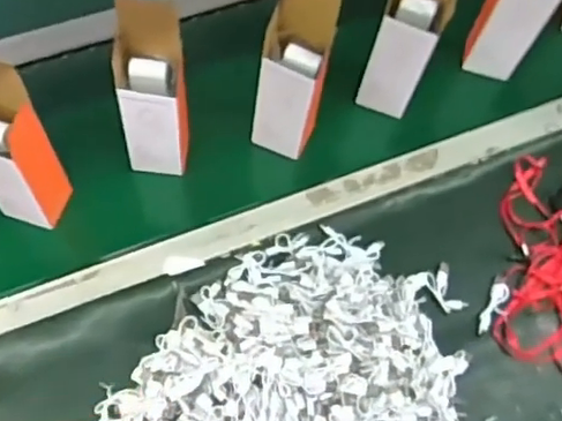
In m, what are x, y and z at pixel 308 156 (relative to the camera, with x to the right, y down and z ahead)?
(0.041, -0.082, 1.042)

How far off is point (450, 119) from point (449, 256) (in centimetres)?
32.4

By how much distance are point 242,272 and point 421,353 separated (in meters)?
0.216

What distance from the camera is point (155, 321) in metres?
0.764

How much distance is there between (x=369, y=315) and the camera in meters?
0.739

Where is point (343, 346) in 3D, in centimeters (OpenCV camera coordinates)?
(6.5, 14.3, 72.8)

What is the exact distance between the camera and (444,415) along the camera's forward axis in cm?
72.4

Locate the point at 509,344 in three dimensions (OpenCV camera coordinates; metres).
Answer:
(0.253, 0.148, 0.773)

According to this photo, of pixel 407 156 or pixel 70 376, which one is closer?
pixel 70 376

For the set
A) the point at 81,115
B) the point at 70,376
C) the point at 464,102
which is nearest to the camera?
the point at 70,376

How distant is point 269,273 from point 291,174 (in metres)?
0.209

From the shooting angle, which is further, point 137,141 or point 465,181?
point 465,181

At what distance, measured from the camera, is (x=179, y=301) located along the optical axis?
77.7 centimetres

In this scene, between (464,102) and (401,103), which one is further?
(464,102)

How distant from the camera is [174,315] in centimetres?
77.1

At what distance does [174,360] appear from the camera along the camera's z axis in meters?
0.728

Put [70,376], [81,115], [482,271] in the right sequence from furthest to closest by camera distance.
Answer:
[81,115]
[482,271]
[70,376]

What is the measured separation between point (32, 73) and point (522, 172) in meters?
0.641

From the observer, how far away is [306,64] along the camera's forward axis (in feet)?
2.382

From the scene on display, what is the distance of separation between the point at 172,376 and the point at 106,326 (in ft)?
0.326

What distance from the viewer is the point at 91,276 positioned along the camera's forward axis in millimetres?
788

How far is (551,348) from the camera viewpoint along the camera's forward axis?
79.2cm

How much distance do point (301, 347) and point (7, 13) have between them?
0.712 meters
